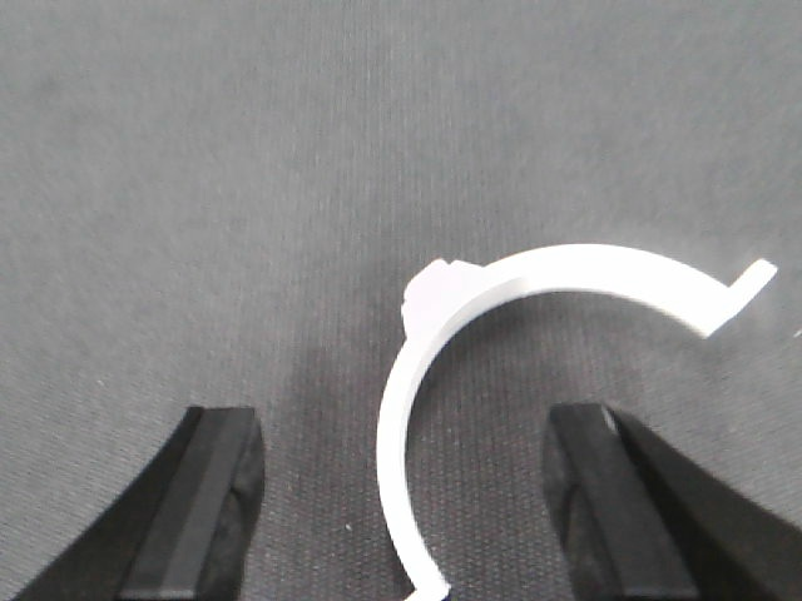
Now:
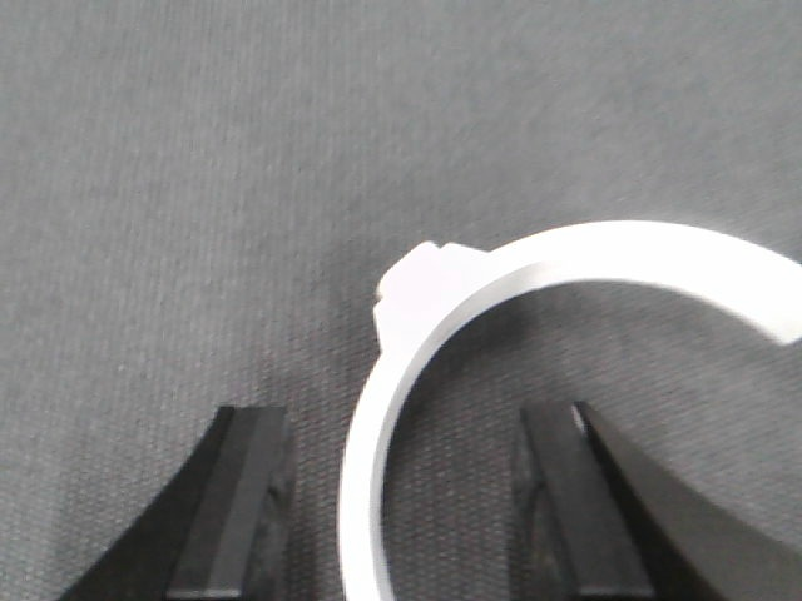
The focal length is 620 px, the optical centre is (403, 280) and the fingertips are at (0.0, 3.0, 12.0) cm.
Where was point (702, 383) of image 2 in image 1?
[643, 365]
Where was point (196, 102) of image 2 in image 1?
[265, 155]
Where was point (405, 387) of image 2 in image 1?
[422, 369]
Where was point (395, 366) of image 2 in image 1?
[413, 354]
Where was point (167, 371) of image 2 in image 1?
[247, 355]
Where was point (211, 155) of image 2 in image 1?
[277, 196]
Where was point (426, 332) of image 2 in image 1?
[438, 328]
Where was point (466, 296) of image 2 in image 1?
[467, 301]
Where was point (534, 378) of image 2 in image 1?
[520, 361]
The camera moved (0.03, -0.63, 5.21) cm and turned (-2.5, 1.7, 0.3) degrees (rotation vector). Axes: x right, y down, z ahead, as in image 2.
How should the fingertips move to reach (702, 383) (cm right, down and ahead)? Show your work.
In image 1: (643, 365)
Lens distortion: small
Without the rotation = (643, 365) rotated by (2.5, -1.7, -0.3) degrees = (621, 336)
Parallax in x = 621 - 702 = -81 px
Pixels from centre = 621 - 403 = 218 px
Depth = (focal length × move right - pixels from centre × move ahead) / parallax = (620 × 0.03 - 218 × 5.21) / (-81) = (18.6 - 1135.78) / (-81) = -1117.18 / (-81) = 13.8 cm
Right of the camera = (x - centre x) × depth / focal length = (702 - 403) × 13.8 / 620 = 6.7 cm
Down from the camera = (y - centre y) × depth / focal length = (383 - 280) × 13.8 / 620 = 2.3 cm
Offset = (right, down, depth) - fingertips = (6.7, 2.3, 13.8) - (0.0, 3.0, 12.0) = (6.7, -0.7, 1.8) cm
Would closing now pinch that exact spot? no
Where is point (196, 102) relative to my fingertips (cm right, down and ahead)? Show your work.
In image 1: (265, 155)
Lens distortion: small
Without the rotation = (265, 155) rotated by (2.5, -1.7, -0.3) degrees = (243, 126)
Parallax in x = 243 - 196 = 47 px
Pixels from centre = 243 - 403 = -160 px
Depth = (focal length × move right - pixels from centre × move ahead) / parallax = (620 × 0.03 - (-160) × 5.21) / 47 = (18.6 - (-833.6)) / 47 = 852.2 / 47 = 18.1 cm
Right of the camera = (x - centre x) × depth / focal length = (196 - 403) × 18.1 / 620 = -6.0 cm
Down from the camera = (y - centre y) × depth / focal length = (102 - 280) × 18.1 / 620 = -5.2 cm
Offset = (right, down, depth) - fingertips = (-6.0, -5.2, 18.1) - (0.0, 3.0, 12.0) = (-6.0, -8.2, 6.1) cm
Would closing now pinch that exact spot? no
